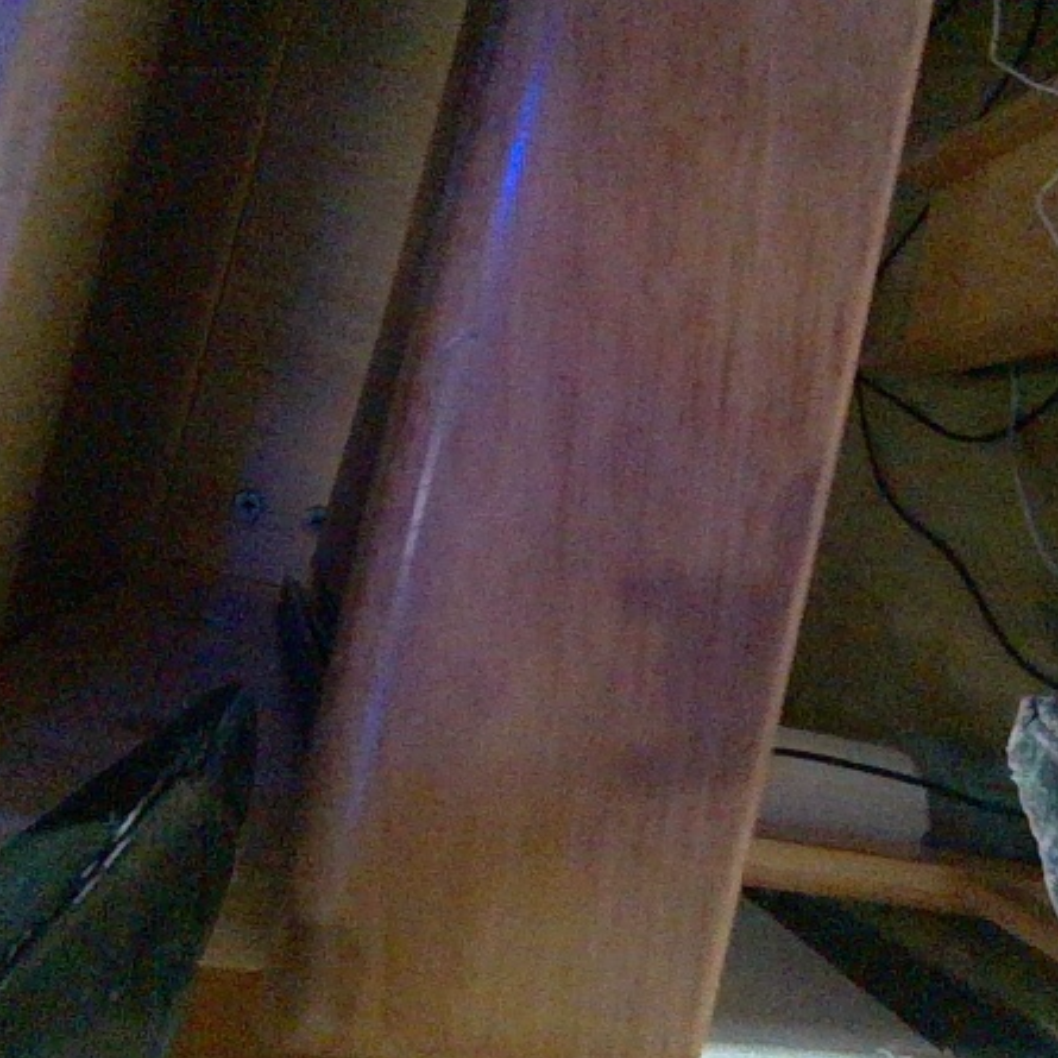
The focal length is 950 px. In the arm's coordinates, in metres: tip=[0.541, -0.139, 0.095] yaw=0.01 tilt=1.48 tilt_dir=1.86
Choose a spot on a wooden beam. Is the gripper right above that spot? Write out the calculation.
Wooden beam: pixel (597, 490)
Spot straight below the gripper: (631, 724)
Error right in the picture ≈ 0.020 m (measured parallel to the ground, though from here the point appears left of the landing spot)
Error up in the picture ≈ 0.012 m
Picture right, in the arm's axes = (cos(yaw), sin(yaw)) = (cos(0.01), sin(0.01)) = (1.000, 0.010)
Picture up, in the arm's axes = (-sin(yaw), cos(yaw)) = (-0.010, 1.000)
Move = error right × picture right + error up × picture up = 0.020 × (1.000, 0.010) + 0.012 × (-0.010, 1.000) = (0.020, 0.012) m
Target = tip + move = (0.541, -0.139) + (0.020, 0.012) = (0.561, -0.127) m
Distance to move = √(0.020² + 0.012²) = 0.023 m
Lined up (within 0.02 m)? 0.023 ≥ 0.02, so no
